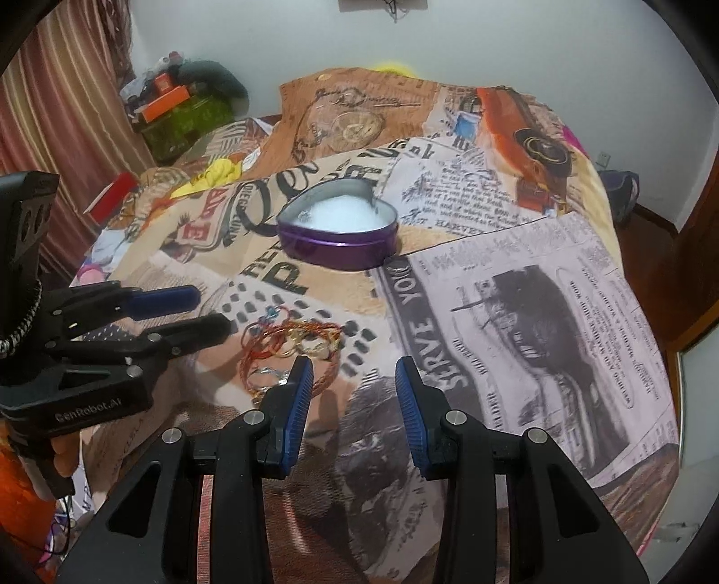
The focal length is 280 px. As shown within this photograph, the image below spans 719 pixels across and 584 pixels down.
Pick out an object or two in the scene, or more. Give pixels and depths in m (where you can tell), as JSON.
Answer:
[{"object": "purple heart-shaped tin", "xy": [339, 234], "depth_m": 0.202}, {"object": "curtain", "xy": [68, 112]}]

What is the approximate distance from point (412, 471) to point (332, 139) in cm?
58.6

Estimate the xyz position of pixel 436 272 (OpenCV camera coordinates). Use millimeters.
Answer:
(67, -19, 208)

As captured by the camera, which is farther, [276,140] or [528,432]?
[276,140]

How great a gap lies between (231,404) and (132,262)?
1.050 feet

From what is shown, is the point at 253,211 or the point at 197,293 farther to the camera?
the point at 253,211

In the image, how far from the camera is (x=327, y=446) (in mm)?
121

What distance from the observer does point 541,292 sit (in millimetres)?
180

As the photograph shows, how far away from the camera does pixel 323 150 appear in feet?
1.695

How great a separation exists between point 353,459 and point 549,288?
19.1 centimetres

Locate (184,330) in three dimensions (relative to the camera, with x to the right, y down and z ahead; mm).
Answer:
(-87, 18, 126)

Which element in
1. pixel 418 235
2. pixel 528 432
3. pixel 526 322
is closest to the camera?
pixel 528 432

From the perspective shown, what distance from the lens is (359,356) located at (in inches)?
6.70

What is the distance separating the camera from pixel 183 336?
0.405 ft

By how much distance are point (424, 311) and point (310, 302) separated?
81 millimetres

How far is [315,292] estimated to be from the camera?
0.209 meters

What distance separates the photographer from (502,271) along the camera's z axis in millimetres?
200

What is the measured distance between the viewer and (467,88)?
0.570 m
